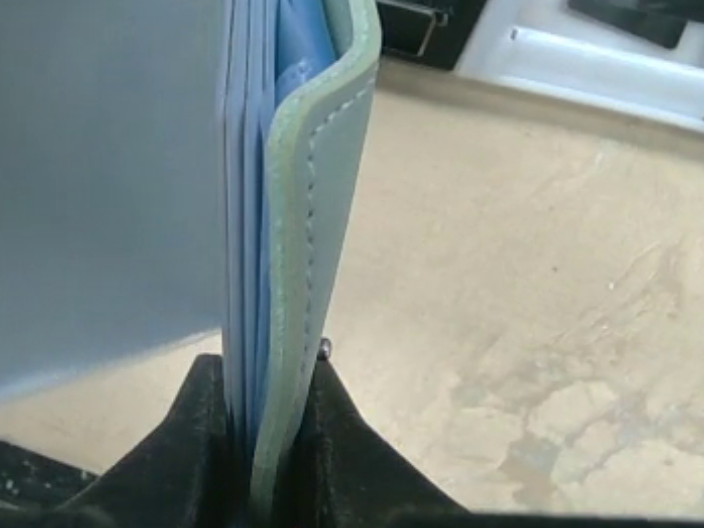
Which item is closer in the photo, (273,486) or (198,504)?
(198,504)

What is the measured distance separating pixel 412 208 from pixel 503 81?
2.74 inches

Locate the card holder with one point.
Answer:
(291, 180)

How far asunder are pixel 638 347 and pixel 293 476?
315 millimetres

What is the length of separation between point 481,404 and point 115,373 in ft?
0.574

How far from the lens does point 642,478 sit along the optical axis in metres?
0.399

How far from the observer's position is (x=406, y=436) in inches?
15.14

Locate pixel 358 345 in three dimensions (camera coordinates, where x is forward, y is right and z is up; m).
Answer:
(0.375, 0.002, -0.039)

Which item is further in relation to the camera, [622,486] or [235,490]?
[622,486]

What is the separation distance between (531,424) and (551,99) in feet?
0.500

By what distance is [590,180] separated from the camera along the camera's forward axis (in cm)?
37.1

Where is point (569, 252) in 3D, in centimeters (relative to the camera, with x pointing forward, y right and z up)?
(37.6, 9.9, 0.5)

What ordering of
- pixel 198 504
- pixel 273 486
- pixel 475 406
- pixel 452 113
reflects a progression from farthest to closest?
pixel 475 406
pixel 452 113
pixel 273 486
pixel 198 504

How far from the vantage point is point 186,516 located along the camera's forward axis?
0.075 m

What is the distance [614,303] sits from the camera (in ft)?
1.254

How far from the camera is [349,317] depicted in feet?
1.222

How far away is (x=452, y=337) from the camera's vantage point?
14.88 inches

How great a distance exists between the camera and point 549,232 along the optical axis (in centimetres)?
37.4
